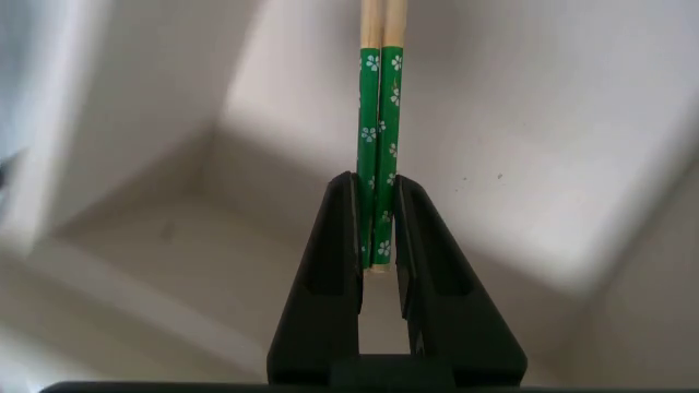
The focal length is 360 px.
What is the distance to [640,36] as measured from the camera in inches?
8.33

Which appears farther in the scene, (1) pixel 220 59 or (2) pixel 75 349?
(1) pixel 220 59

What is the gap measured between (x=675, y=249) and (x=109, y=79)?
0.317 meters

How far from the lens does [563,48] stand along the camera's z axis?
0.220 metres

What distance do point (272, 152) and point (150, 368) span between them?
6.60 inches

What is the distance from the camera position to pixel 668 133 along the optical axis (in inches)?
8.92

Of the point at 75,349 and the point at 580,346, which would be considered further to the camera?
the point at 580,346

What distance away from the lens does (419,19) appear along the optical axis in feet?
0.752

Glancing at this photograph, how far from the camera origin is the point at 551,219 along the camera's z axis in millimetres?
257

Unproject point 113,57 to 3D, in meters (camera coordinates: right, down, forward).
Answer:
(-0.103, -0.061, 0.155)

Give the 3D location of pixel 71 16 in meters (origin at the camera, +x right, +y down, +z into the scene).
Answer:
(-0.104, -0.068, 0.133)

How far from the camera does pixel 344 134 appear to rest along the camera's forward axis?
263mm

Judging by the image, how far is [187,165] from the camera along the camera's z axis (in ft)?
0.838

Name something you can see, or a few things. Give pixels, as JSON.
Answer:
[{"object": "chopsticks", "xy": [381, 164]}]

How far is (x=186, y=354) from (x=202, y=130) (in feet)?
0.516

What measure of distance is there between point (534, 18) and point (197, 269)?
254mm

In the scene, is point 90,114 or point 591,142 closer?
point 90,114

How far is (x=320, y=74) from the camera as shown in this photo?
252 millimetres
